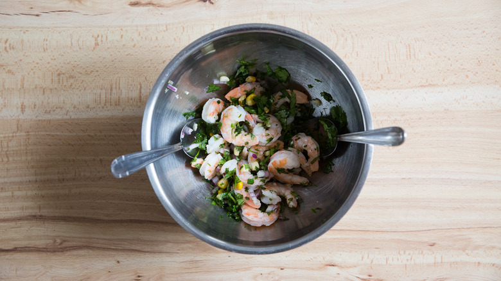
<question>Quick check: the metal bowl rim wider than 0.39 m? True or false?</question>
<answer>False.</answer>
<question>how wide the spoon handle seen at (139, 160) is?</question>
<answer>0.016 m.</answer>
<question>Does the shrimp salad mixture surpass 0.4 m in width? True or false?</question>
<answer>False.</answer>
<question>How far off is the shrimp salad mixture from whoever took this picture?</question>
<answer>0.499 m.</answer>
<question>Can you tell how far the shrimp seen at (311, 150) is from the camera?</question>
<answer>0.489 m.</answer>
